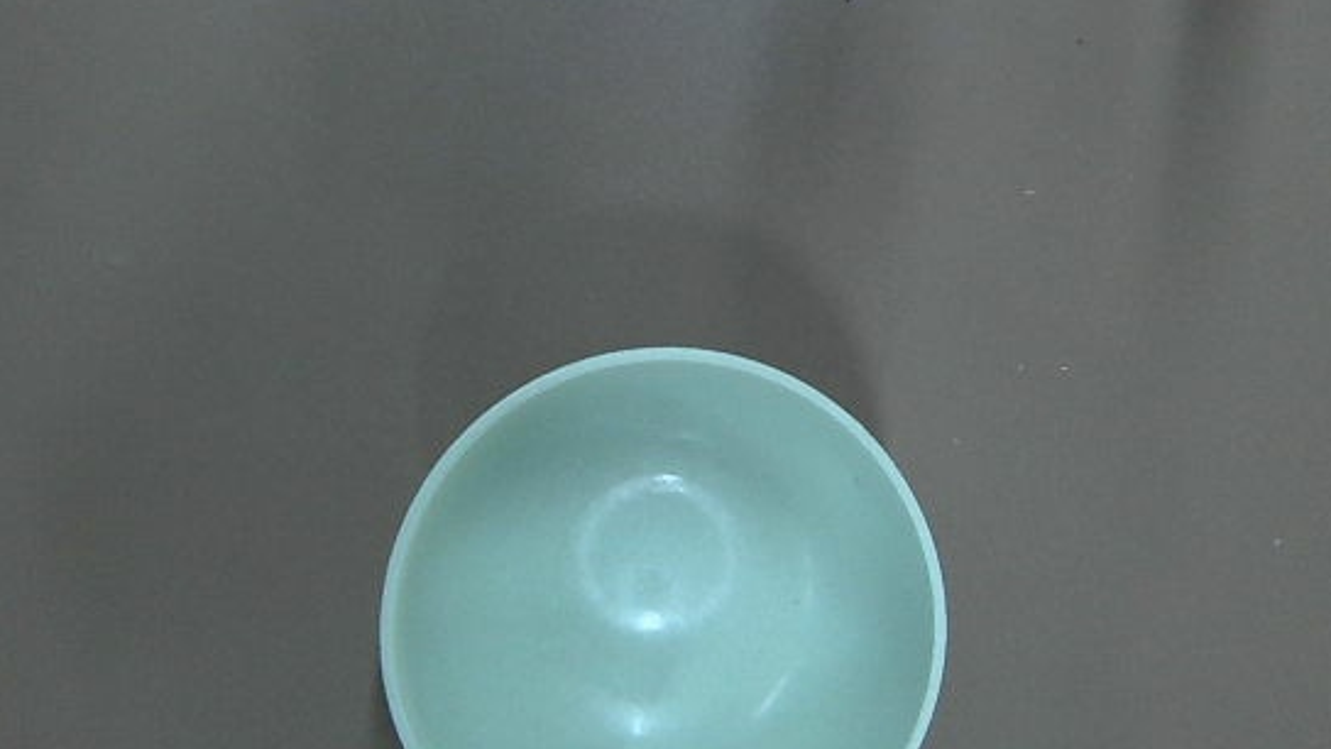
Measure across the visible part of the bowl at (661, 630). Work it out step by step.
True size ≈ 13.4 cm
Edges: (382, 608), (943, 608)
Size in pixels = 943 - 382 = 561 px
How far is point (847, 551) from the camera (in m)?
0.299
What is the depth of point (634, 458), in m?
0.317
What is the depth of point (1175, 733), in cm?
33.4
